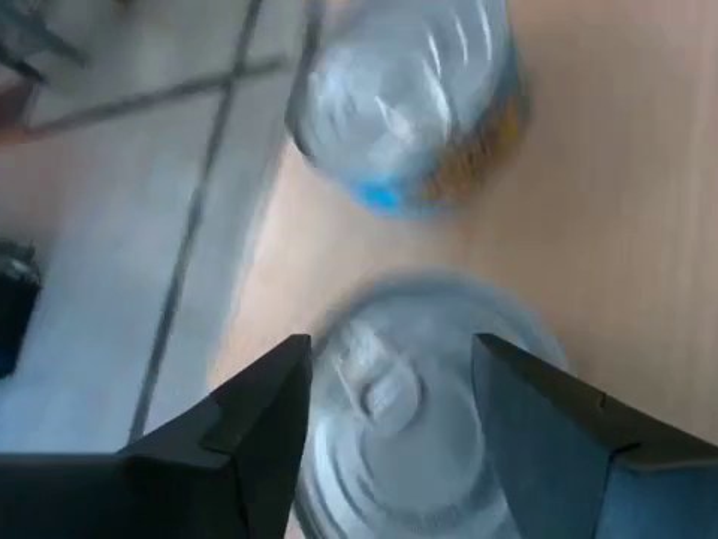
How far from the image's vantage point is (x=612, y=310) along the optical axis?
138 mm

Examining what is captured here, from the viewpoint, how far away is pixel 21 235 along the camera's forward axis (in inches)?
101.58

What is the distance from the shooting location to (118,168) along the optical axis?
2.214 m

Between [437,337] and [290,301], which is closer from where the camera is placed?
[437,337]

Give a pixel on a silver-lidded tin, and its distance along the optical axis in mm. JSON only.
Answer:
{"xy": [410, 436], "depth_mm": 126}

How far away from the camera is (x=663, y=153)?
0.469ft

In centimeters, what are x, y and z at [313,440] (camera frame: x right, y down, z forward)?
(-1.3, 5.0, 14.0)

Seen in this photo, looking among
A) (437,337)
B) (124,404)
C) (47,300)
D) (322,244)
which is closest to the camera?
(437,337)

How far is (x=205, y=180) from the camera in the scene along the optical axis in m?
1.821

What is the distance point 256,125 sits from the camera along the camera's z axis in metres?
1.750

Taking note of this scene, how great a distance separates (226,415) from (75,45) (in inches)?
143.19

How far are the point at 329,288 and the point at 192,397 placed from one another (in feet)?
4.860

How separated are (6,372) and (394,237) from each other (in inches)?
103.34

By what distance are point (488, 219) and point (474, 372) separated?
0.252 feet

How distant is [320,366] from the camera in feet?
0.480

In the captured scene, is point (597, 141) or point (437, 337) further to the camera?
point (597, 141)

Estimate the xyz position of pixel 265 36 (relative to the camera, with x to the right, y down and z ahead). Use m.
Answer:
(-0.364, -0.904, 1.880)

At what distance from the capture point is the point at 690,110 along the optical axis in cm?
14.2
